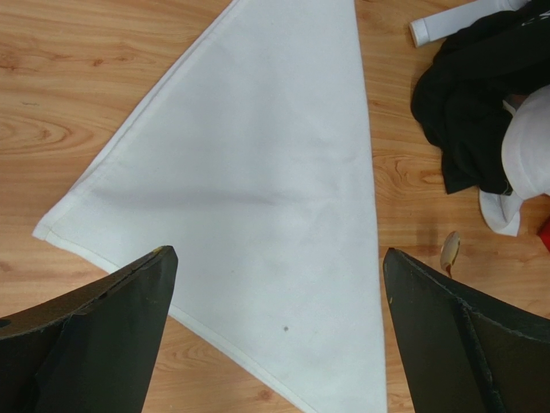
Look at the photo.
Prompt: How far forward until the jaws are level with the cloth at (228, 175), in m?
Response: It's 0.185 m.

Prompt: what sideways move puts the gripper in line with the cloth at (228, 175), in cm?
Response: Roughly 5.4 cm left for the cloth at (228, 175).

